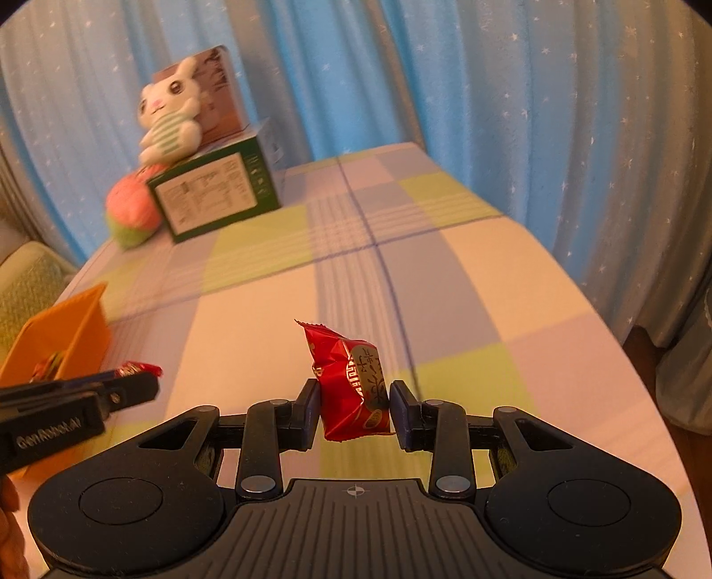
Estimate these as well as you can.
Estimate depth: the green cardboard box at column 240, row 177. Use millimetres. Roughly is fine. Approx. 470 millimeters
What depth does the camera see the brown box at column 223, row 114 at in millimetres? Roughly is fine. Approx. 508 millimeters
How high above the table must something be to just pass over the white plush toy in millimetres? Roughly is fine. Approx. 270 millimeters
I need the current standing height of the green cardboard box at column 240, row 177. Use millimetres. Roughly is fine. Approx. 125 millimeters
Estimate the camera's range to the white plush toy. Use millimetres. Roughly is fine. Approx. 407 millimeters
